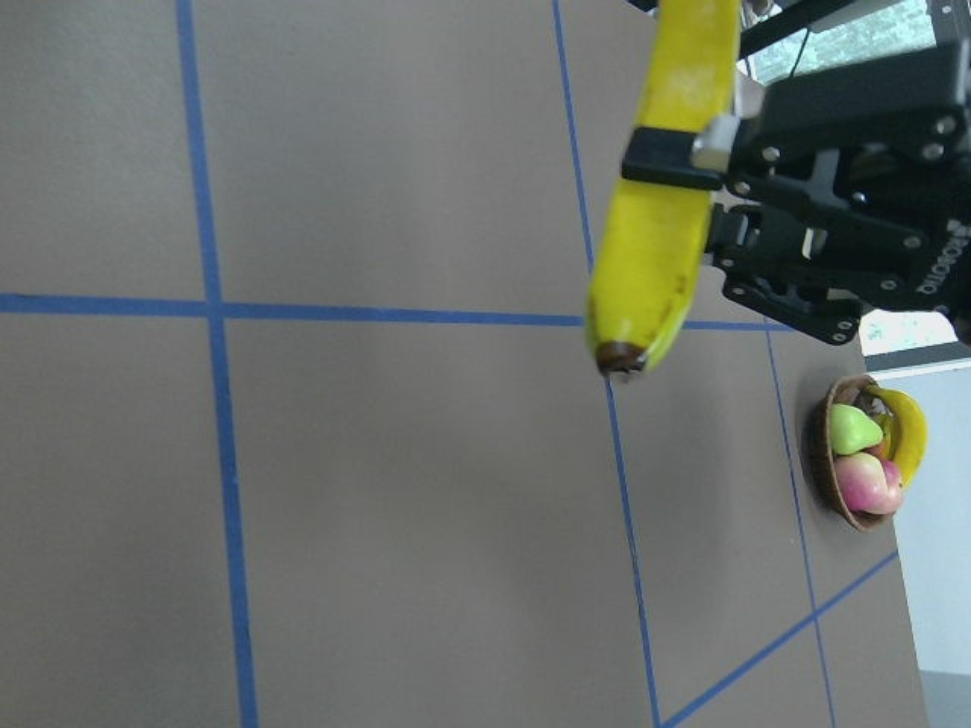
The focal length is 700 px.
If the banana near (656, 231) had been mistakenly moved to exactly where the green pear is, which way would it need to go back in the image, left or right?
Left
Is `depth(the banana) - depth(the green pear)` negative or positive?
Negative
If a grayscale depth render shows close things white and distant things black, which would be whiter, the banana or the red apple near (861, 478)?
The banana
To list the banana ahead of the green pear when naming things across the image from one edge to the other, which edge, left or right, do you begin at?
Left
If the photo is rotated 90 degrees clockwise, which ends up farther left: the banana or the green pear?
The green pear
